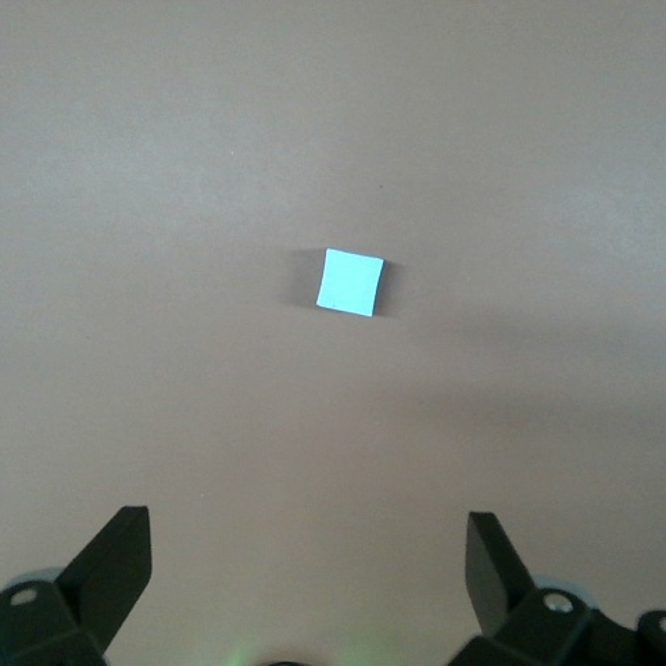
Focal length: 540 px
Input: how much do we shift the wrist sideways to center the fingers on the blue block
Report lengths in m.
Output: 0.016 right
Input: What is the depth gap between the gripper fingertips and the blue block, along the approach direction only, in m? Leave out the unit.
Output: 0.395
